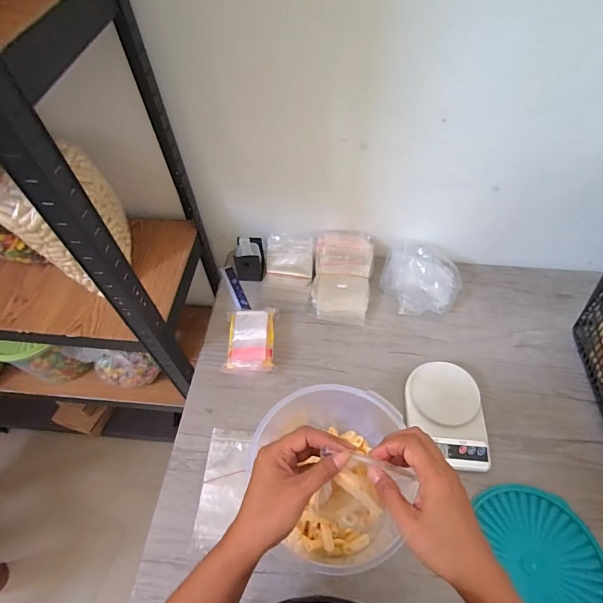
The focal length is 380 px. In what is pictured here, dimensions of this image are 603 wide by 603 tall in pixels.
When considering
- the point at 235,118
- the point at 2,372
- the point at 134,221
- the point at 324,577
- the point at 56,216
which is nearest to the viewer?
the point at 56,216

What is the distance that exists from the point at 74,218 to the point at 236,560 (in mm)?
396

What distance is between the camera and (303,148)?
733mm

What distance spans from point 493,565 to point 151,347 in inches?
22.86

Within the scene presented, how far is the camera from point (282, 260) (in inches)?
32.98

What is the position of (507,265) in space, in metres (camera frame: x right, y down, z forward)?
(0.459, -0.080, 0.857)

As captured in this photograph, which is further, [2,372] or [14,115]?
[2,372]

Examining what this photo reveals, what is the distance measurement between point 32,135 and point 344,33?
1.498ft

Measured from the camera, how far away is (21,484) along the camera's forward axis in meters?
1.468

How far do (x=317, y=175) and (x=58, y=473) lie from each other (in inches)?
64.30

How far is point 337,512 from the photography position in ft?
1.365

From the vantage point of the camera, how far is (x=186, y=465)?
647mm

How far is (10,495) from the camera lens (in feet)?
4.742

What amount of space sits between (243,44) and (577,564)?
92.7 cm

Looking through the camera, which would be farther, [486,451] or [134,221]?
[134,221]

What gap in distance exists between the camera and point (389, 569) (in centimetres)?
57.1

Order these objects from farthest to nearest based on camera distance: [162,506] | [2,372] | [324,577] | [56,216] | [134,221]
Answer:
1. [2,372]
2. [134,221]
3. [162,506]
4. [324,577]
5. [56,216]

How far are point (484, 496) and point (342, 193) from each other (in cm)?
58.8

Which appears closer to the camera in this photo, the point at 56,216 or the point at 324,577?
the point at 56,216

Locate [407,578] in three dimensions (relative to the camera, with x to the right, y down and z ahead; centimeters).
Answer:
(15.6, 40.7, 56.4)

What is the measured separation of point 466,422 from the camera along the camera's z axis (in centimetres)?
65.0

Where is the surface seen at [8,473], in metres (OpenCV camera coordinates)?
(-1.077, 0.630, 1.411)

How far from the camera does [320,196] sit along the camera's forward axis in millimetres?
793
